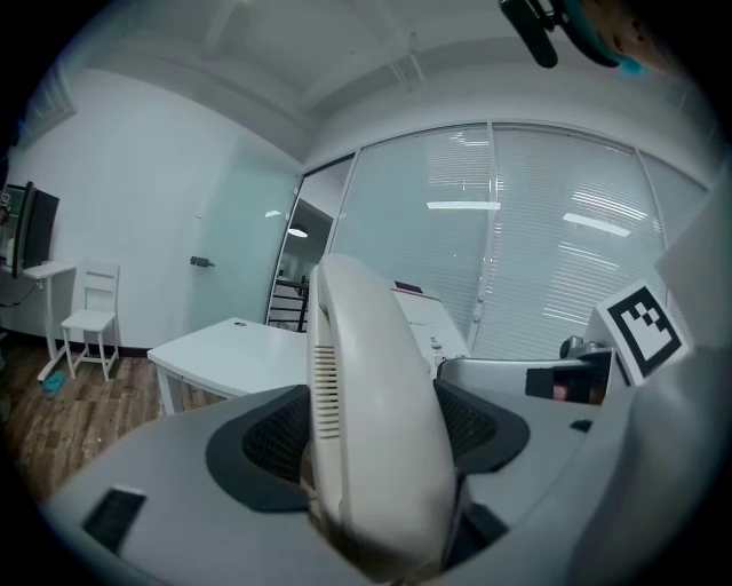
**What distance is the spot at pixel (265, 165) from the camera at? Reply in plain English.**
The distance between the lens and the spot at pixel (265, 165) is 138.1 cm.

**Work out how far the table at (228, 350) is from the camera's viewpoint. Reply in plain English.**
The camera is separated from the table at (228, 350) by 48.1 cm.

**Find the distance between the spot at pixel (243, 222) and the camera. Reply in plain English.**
The image puts the spot at pixel (243, 222) at a depth of 137.5 cm.

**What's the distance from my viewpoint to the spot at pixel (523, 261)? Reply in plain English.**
The image puts the spot at pixel (523, 261) at a depth of 59.7 cm.

